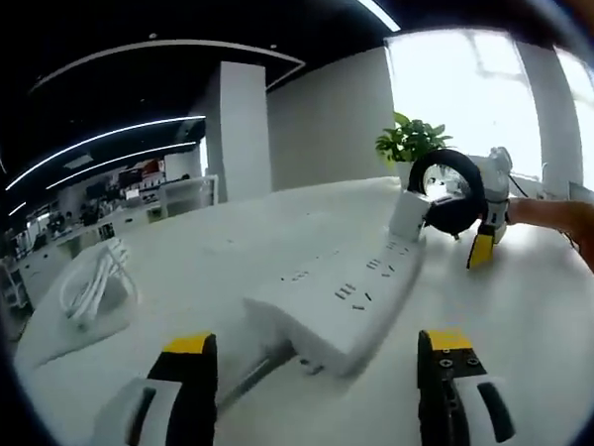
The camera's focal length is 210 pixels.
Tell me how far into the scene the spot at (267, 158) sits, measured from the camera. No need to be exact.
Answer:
It's roughly 2.7 m from the lens.
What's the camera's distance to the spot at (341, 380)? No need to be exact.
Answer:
0.1 m from the camera.
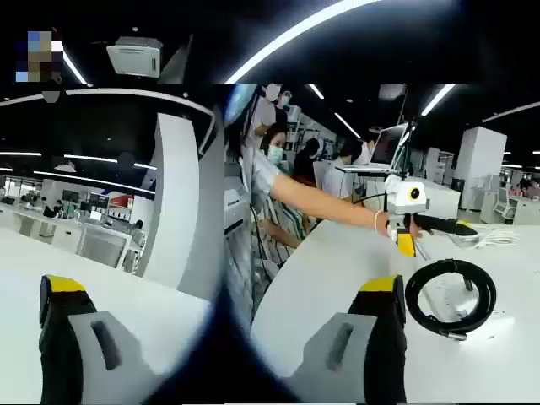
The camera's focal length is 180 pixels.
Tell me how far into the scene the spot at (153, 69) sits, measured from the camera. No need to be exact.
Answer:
It's roughly 1.8 m from the lens.
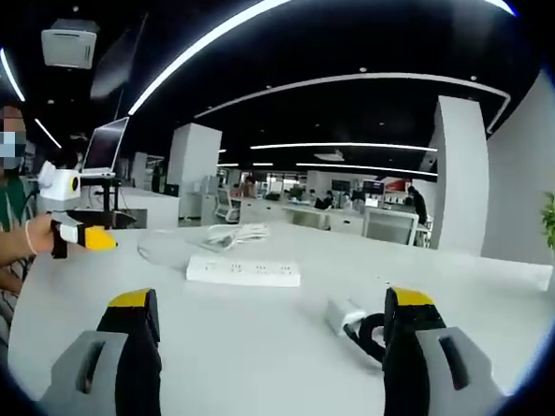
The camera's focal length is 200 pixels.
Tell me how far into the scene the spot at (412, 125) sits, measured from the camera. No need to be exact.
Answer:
It's roughly 2.8 m from the lens.
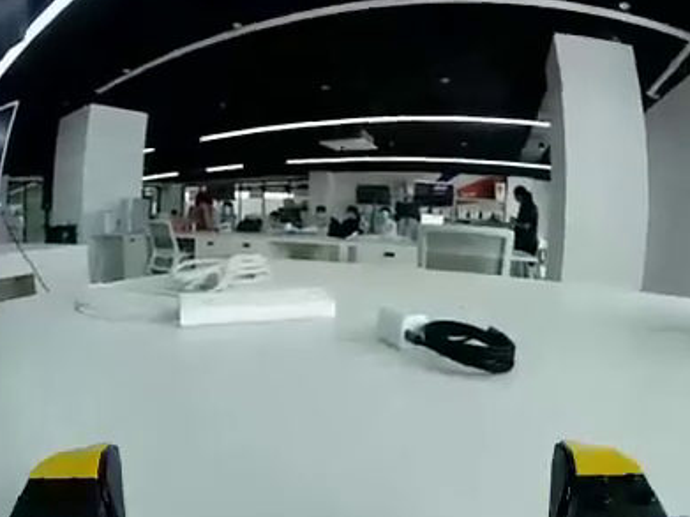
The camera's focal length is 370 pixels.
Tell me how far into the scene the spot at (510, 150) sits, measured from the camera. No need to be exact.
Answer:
It's roughly 4.7 m from the lens.
